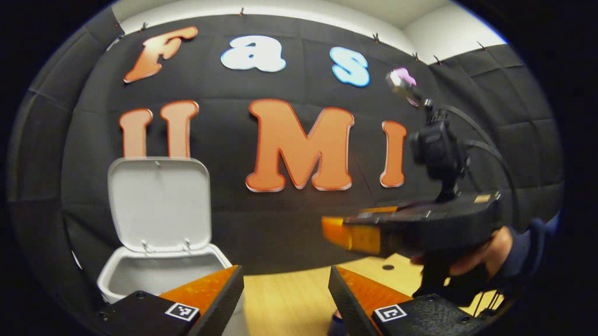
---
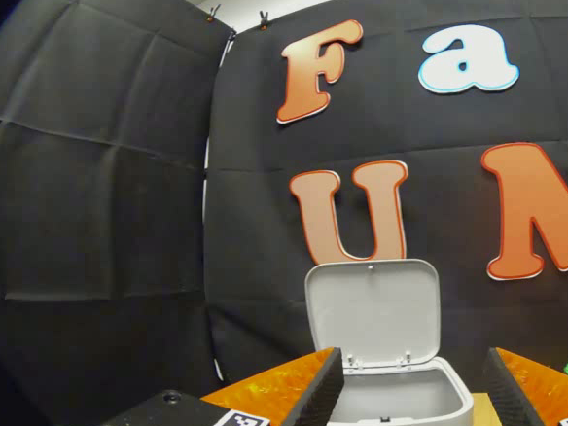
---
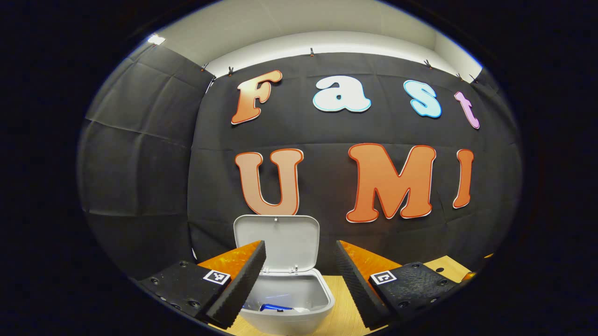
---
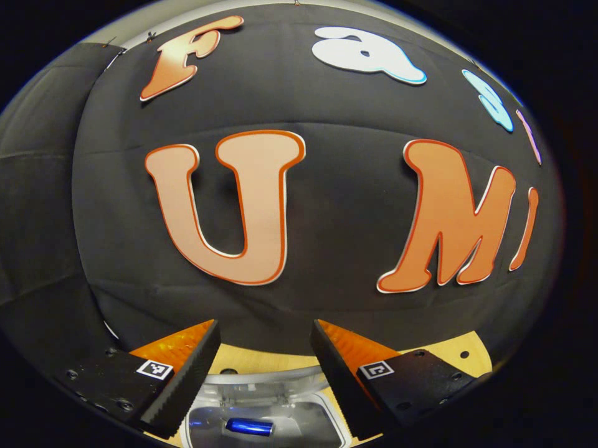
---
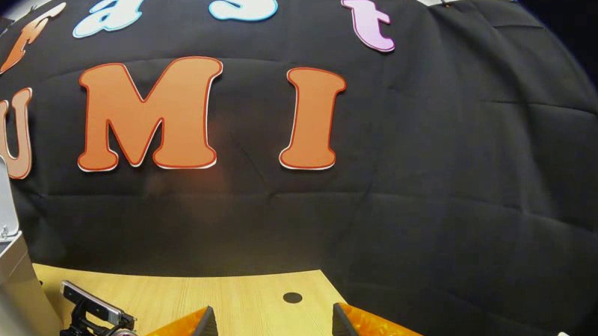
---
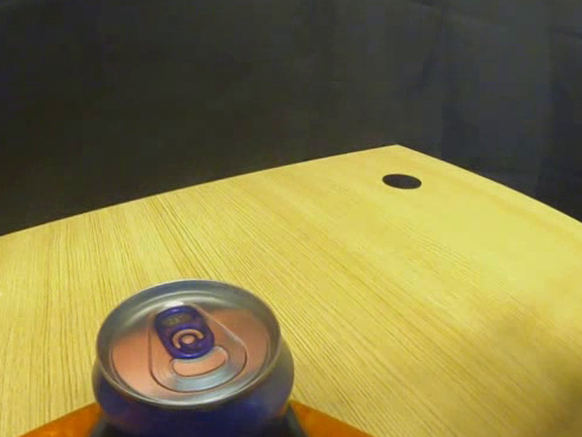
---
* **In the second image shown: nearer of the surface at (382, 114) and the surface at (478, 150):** surface at (478, 150)
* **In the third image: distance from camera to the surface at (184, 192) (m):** 0.660
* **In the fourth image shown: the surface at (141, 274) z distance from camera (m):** 0.401
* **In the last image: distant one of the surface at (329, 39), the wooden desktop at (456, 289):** surface at (329, 39)
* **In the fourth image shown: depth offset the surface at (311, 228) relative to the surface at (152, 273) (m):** -0.057
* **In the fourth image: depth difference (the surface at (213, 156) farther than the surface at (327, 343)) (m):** 0.215
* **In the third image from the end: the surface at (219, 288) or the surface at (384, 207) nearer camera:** surface at (384, 207)
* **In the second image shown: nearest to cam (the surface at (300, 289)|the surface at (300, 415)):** surface at (300, 415)
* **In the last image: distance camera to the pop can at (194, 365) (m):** 0.099
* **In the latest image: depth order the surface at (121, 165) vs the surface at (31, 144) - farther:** surface at (121, 165)
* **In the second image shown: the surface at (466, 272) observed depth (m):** 0.585
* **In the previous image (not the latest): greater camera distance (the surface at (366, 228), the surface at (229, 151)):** surface at (366, 228)
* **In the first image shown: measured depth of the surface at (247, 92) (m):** 0.587
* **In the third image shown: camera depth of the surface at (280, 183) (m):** 0.594
